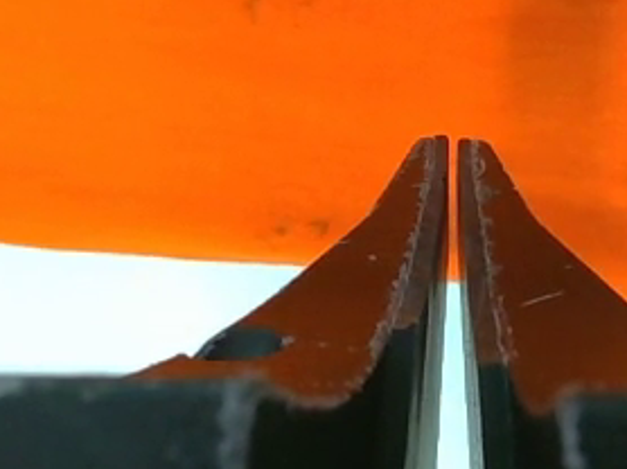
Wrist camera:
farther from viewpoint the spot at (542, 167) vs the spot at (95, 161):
the spot at (95, 161)
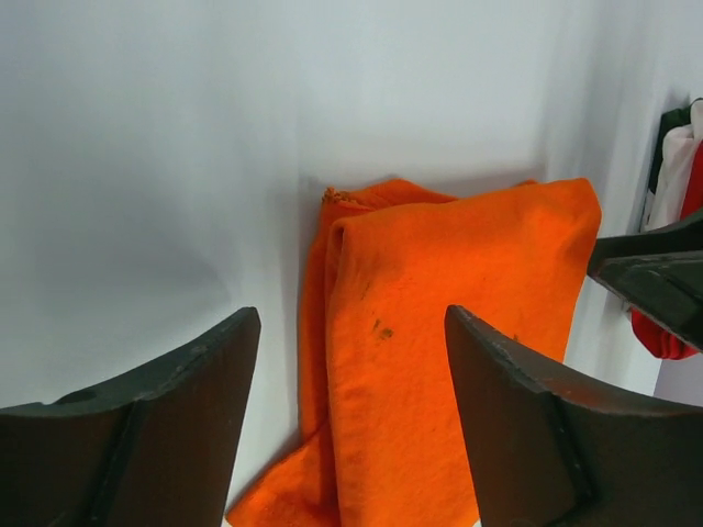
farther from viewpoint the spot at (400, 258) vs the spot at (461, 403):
the spot at (400, 258)
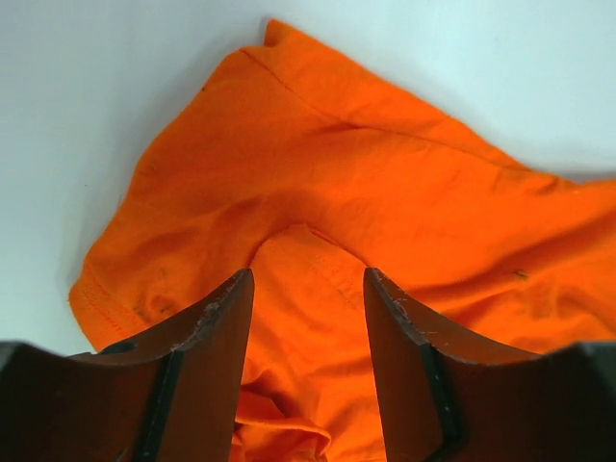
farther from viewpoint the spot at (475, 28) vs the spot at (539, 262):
the spot at (539, 262)
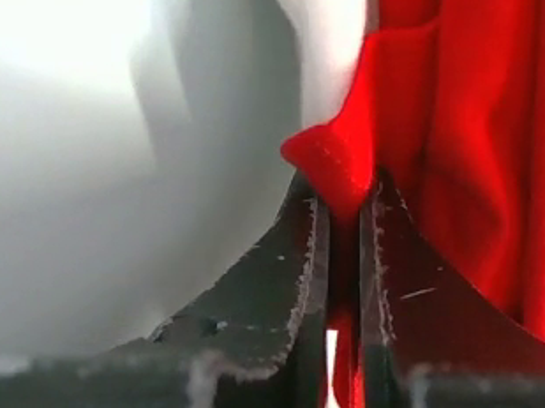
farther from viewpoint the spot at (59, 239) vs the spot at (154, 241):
the spot at (154, 241)
